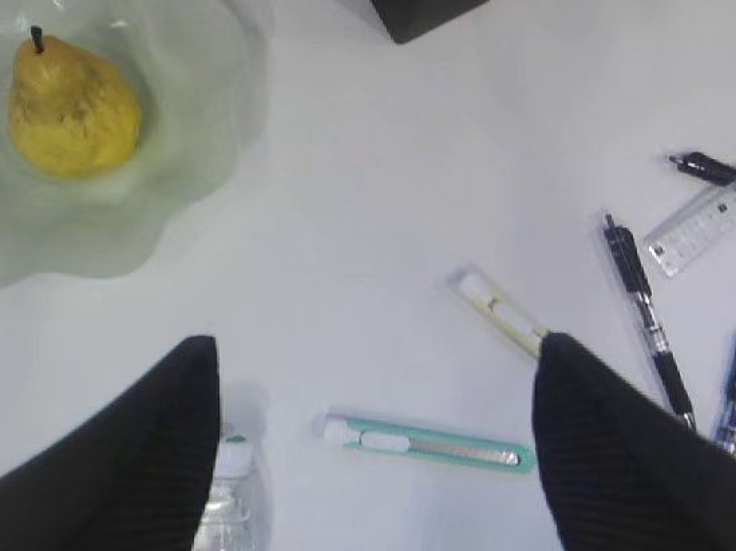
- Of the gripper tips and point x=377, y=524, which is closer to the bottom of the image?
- Point x=377, y=524
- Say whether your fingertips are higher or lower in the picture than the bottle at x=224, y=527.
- Higher
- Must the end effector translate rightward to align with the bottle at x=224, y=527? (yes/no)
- No
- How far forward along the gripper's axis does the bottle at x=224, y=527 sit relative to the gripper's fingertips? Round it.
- 7 inches
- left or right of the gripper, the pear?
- Left
